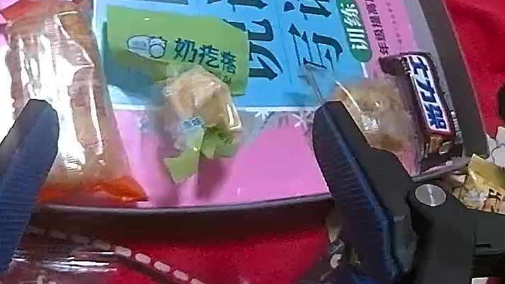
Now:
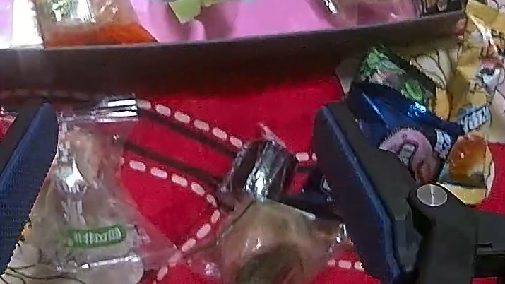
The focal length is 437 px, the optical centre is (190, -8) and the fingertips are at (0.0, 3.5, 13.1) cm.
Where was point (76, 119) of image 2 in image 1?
[52, 267]
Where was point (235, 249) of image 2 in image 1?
out of view
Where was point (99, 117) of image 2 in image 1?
[76, 265]
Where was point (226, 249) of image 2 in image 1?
out of view
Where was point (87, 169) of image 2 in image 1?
out of view
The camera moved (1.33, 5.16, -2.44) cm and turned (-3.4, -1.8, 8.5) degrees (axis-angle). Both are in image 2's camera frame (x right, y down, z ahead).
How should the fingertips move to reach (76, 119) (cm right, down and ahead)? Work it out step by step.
In image 1: (52, 267)
Lens distortion: too large to triangulate
Depth by eye ≈ 16.3 cm
Right of the camera ≈ -4.5 cm
Down from the camera ≈ 5.0 cm
From the fingertips = (right, down, depth) - fingertips = (-4.5, 5.0, 16.3) - (0.0, 3.5, 13.1) = (-4.5, 1.5, 3.2) cm
Would closing now pinch that exact spot? no
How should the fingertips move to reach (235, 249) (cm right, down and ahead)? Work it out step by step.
In image 1: out of view, so can't triangulate
Depth by eye ≈ 14.1 cm
Right of the camera ≈ 1.7 cm
Down from the camera ≈ 9.5 cm
From the fingertips = (right, down, depth) - fingertips = (1.7, 9.5, 14.1) - (0.0, 3.5, 13.1) = (1.7, 6.0, 1.0) cm
Would closing now pinch that exact spot? no
